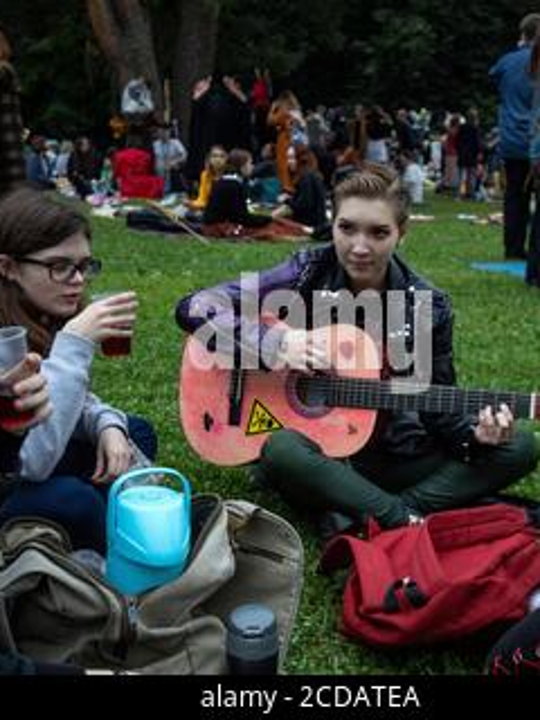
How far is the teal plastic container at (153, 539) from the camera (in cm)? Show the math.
Edges: (145, 467), (142, 594)
Real size ~ 28.9 cm
Size in the image = sqrt((145 - 142)**2 + (594 - 467)**2) = 127 px
Focal length ~ 990 px
Depth = focal length * real size / size in the image = 990 * 28.9 / 127 = 225.3 cm
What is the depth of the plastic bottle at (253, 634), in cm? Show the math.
Edges: (253, 603), (253, 674)
Real size ~ 14.3 cm
Size in the image = 674 - 603 = 71 px
Depth = focal length * real size / size in the image = 990 * 14.3 / 71 = 199.4 cm
